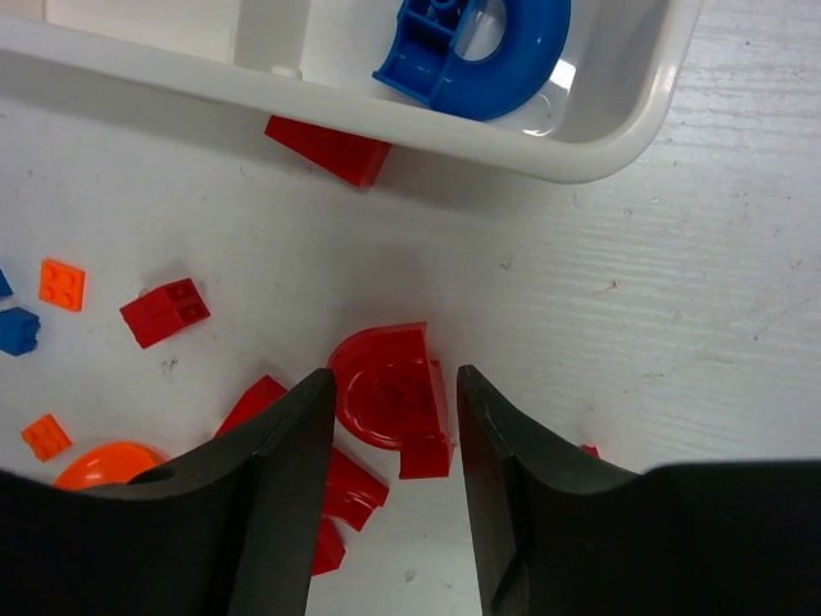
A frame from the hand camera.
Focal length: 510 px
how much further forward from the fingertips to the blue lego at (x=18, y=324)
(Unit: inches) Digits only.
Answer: 1.5
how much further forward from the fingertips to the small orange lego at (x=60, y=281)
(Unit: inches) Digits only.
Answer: 1.8
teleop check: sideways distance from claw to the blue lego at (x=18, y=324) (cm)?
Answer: left 14.3
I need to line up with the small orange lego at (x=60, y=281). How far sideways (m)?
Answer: left 0.124
